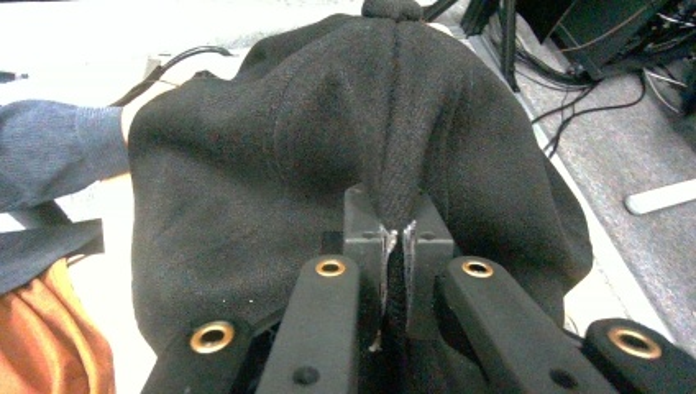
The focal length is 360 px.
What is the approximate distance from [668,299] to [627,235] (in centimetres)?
21.4

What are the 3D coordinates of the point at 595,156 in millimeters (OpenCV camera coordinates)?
(906, -146, 1296)

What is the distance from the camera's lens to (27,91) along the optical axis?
108.1 cm

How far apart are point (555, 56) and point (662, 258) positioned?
86.1 centimetres

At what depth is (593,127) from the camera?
135.5cm

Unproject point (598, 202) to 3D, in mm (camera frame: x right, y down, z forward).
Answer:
(859, 21, 1212)

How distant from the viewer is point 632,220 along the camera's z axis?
119.6cm

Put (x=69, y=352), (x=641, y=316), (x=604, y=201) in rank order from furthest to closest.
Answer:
(x=604, y=201)
(x=641, y=316)
(x=69, y=352)

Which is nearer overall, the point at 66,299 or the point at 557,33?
the point at 66,299

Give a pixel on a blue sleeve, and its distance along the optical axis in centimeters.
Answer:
(56, 148), 39.9 centimeters

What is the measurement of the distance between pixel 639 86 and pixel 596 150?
1.500ft

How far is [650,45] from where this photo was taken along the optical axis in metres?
1.385

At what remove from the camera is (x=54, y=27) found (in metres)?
1.173

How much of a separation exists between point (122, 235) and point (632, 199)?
1463 millimetres

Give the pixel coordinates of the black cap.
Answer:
[329,140]

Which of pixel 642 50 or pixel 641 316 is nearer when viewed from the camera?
pixel 641 316

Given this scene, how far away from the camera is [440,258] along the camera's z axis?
0.268ft

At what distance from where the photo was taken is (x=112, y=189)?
44.2cm

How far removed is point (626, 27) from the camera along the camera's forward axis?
123.5 cm
